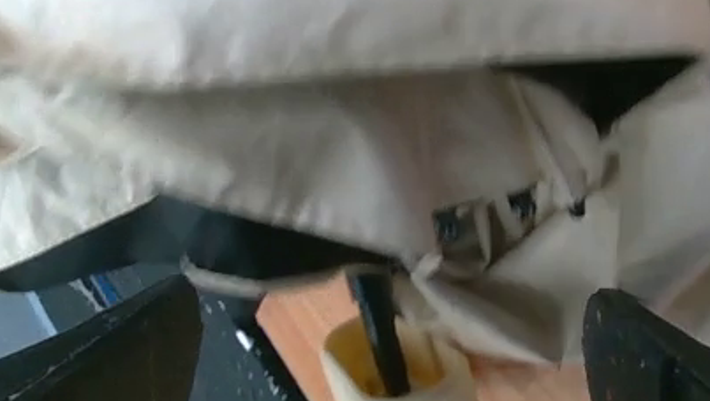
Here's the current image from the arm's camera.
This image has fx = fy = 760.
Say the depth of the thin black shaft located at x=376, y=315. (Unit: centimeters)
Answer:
about 16.4 cm
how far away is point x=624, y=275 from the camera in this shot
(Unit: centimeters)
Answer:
about 13.1 cm
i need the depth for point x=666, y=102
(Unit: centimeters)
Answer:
about 11.3 cm
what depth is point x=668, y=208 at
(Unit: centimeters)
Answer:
about 12.0 cm
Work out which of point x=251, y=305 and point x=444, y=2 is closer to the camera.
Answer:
point x=444, y=2
